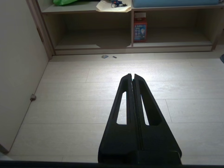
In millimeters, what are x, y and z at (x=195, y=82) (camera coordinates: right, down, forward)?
(645, -11, 1141)

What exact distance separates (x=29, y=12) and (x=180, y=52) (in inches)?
54.81

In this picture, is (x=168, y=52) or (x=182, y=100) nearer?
(x=182, y=100)

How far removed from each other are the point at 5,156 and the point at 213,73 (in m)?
1.532

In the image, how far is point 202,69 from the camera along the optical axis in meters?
1.255

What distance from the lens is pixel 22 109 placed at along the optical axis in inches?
39.97

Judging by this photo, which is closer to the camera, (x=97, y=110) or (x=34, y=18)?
(x=97, y=110)

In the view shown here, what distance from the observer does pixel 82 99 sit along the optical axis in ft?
3.590

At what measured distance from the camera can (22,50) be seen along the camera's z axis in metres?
1.084

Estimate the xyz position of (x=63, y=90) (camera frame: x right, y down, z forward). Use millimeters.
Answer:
(-369, 50, 1178)

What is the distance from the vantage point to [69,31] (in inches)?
72.87

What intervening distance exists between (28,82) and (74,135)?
54.9 cm

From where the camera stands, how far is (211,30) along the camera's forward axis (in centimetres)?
143.2

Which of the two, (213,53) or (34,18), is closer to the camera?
(34,18)

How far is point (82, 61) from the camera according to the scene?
58.07 inches

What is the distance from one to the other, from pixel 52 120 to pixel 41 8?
98.7cm

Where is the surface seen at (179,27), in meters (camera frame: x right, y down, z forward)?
(0.801, -0.669, 1.753)

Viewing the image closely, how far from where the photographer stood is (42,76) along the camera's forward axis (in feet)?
4.386

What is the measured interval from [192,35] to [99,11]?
1.024 meters

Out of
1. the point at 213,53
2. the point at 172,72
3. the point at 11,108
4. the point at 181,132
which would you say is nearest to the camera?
the point at 181,132

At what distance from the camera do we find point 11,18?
39.64 inches

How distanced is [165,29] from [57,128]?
5.014 ft

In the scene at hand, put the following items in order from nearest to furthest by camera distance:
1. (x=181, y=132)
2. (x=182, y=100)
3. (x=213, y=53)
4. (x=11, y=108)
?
(x=181, y=132) → (x=11, y=108) → (x=182, y=100) → (x=213, y=53)
